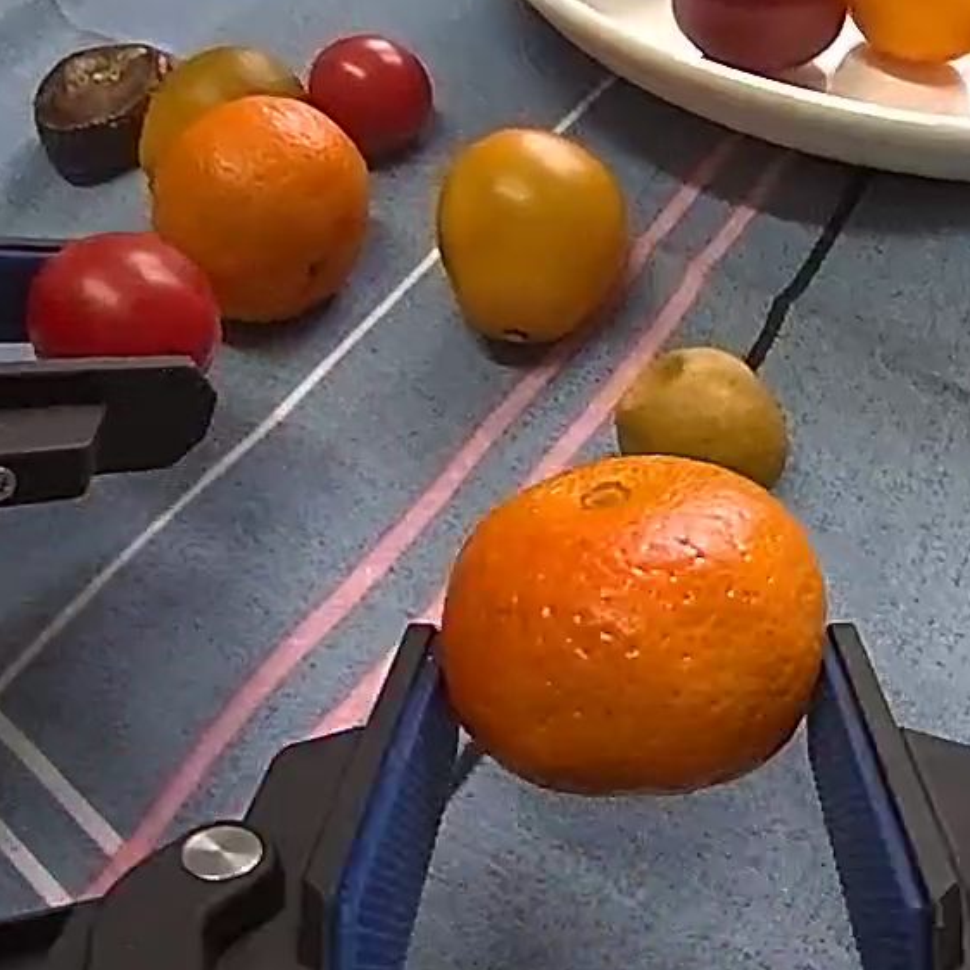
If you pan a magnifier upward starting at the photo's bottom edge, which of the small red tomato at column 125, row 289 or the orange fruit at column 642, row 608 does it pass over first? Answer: the orange fruit
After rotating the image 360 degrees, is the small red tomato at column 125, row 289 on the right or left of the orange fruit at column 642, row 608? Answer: left
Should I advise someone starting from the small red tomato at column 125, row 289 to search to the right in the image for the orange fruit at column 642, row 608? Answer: yes
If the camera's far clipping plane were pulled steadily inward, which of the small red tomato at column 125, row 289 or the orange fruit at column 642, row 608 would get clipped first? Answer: the small red tomato
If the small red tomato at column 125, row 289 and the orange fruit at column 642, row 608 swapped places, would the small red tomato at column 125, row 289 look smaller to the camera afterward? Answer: no
